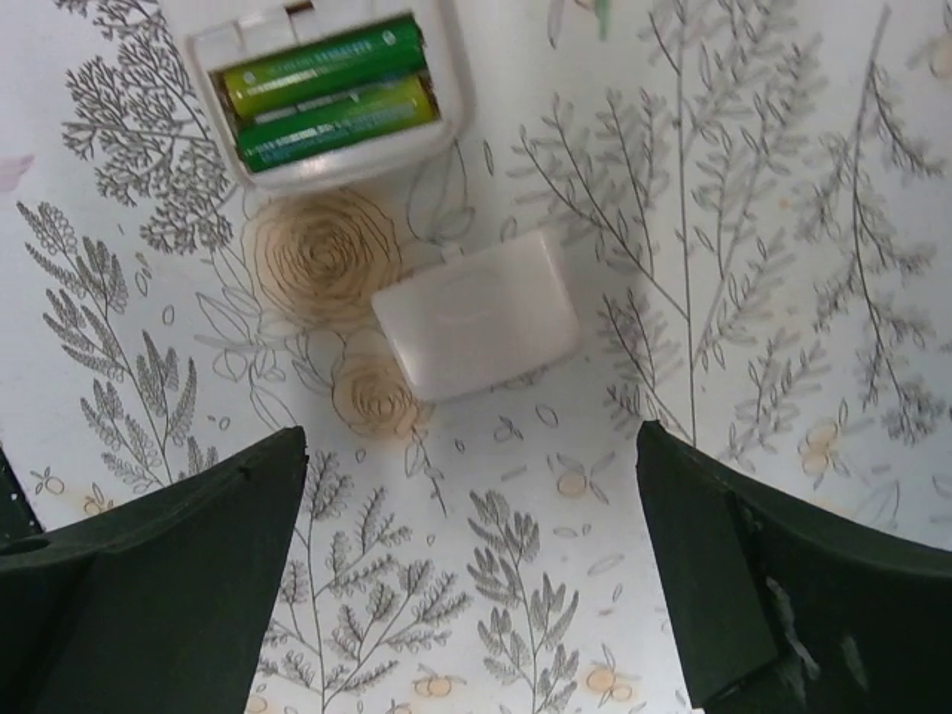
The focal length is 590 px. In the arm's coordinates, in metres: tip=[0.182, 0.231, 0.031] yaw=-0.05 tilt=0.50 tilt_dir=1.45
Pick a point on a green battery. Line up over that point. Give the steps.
Green battery: at (342, 63)
Spot straight below the gripper: (469, 403)
Error right in the picture ≈ -0.026 m
Error up in the picture ≈ 0.087 m
Picture right, in the arm's axes = (cos(yaw), sin(yaw)) = (cos(-0.05), sin(-0.05)) = (0.999, -0.050)
Picture up, in the arm's axes = (-sin(yaw), cos(yaw)) = (0.050, 0.999)
Move = error right × picture right + error up × picture up = -0.026 × (0.999, -0.050) + 0.087 × (0.050, 0.999) = (-0.022, 0.088) m
Goal = tip + move = (0.182, 0.231) + (-0.022, 0.088) = (0.160, 0.319) m
Length of the move = √((-0.022)² + 0.088²) = 0.091 m
Lined up to begin with (within 0.02 m)? 0.091 ≥ 0.02, so no
